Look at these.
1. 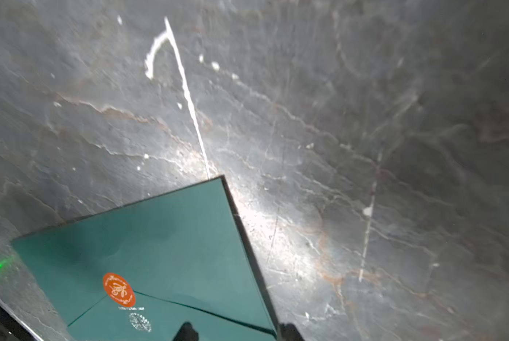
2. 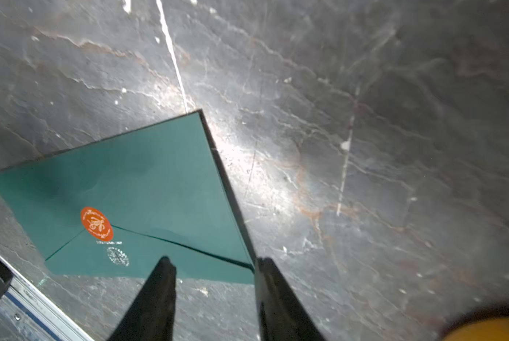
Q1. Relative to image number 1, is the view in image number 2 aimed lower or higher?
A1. lower

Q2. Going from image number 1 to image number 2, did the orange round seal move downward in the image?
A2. no

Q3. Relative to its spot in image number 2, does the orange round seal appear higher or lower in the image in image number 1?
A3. lower

